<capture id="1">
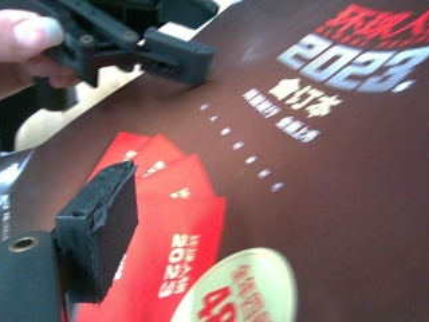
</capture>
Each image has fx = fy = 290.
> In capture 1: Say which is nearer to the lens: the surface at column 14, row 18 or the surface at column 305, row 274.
surface at column 305, row 274
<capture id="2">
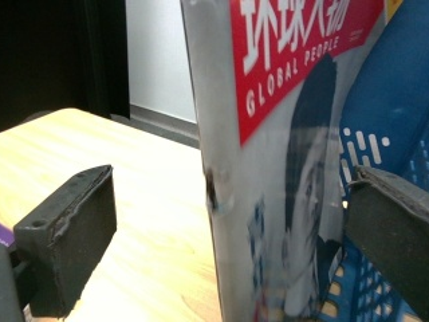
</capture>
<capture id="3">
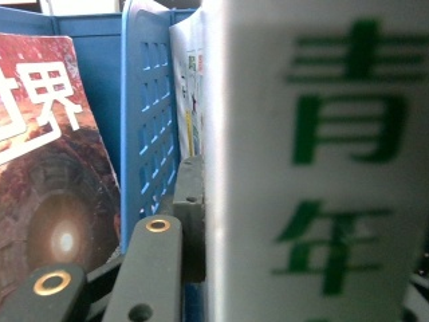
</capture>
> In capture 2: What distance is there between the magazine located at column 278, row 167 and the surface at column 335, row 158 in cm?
16.1
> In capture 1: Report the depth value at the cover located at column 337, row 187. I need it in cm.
11.2
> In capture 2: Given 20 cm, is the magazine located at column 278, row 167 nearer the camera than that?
yes
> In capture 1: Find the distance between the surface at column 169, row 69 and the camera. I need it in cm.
16.5
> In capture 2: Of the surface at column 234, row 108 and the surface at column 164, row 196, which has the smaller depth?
surface at column 234, row 108
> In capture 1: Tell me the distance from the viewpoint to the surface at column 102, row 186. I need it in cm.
7.4
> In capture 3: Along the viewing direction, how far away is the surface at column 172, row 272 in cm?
6.4
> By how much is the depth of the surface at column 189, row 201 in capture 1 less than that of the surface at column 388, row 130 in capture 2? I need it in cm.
11.7
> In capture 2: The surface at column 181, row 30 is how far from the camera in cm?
148.9
